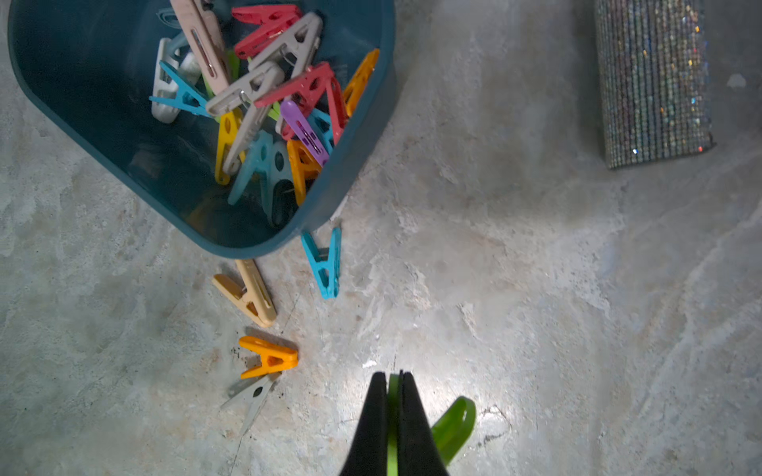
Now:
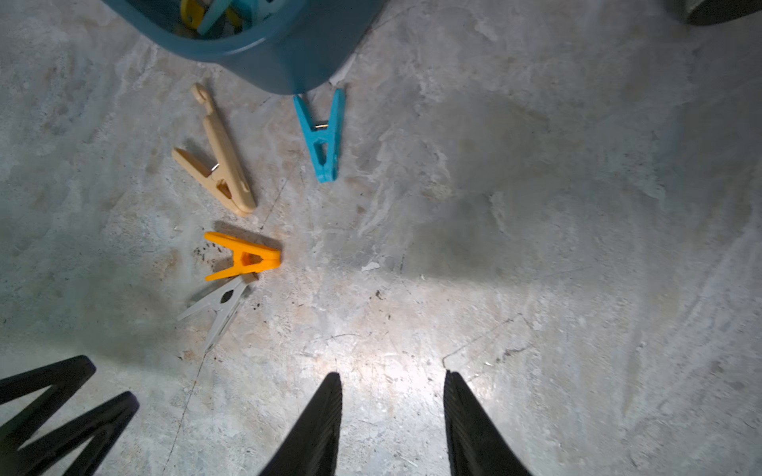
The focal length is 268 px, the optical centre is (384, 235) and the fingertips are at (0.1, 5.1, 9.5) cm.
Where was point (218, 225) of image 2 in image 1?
[248, 330]
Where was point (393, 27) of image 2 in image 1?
[375, 175]
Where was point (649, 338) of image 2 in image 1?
[608, 429]
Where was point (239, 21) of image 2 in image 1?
[257, 180]
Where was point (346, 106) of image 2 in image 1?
[342, 236]
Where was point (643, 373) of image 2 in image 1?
[606, 459]
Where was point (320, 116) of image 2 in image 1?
[322, 244]
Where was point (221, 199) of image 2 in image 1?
[250, 315]
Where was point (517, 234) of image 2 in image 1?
[487, 338]
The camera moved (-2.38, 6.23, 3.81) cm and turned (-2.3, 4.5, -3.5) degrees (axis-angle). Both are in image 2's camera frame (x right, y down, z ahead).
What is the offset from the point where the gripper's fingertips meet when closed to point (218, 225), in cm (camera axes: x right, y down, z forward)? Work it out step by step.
Match in image 1: (248, 330)
Lens distortion: small, but non-square pixels can throw off triangulation
Depth by eye ≈ 17.3 cm
Right of the camera = (x − centre x) × depth / focal length = (218 − 384) × 17.3 / 268 = -10.7 cm
Down from the camera = (y − centre y) × depth / focal length = (225 − 235) × 17.3 / 268 = -0.6 cm
Offset = (right, down, depth) − fingertips = (-10.7, -0.6, 17.3) − (0.1, 5.1, 9.5) = (-10.8, -5.7, 7.8) cm
Is that point where the fingertips would close? no
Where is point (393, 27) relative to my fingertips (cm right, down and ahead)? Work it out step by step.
Match in image 1: (375, 175)
Lens distortion: small
Without the rotation = (375, 175) rotated by (2.3, -4.5, 3.5) degrees = (358, 162)
Parallax in y = 162 − 27 = 135 px
Pixels from centre = 162 − 235 = -73 px
Depth = (focal length × move down − pixels from centre × move ahead) / parallax = (268 × 6.23 − (-73) × 3.81) / 135 = (1669.64 − (-278.13)) / 135 = 1947.77 / 135 = 14.4 cm
Right of the camera ≈ 0.5 cm
Down from the camera ≈ -10.4 cm
Offset = (right, down, depth) − fingertips = (0.5, -10.4, 14.4) − (0.1, 5.1, 9.5) = (0.4, -15.5, 4.9) cm
Is that point where the fingertips would close? no
